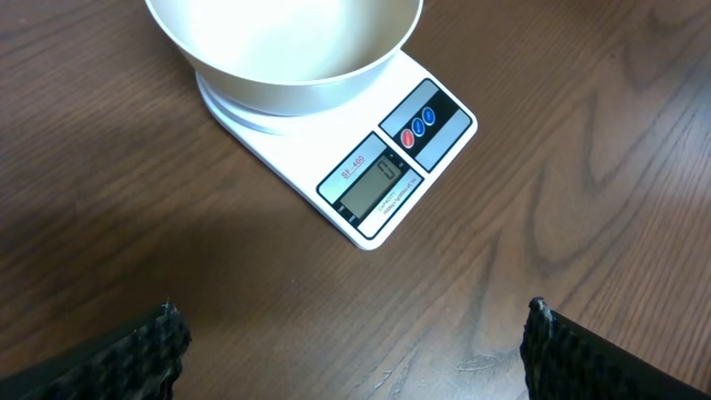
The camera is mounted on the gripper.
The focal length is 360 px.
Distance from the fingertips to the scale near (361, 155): 190 mm.
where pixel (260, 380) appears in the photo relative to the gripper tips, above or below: Below.
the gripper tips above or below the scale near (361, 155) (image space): Below.
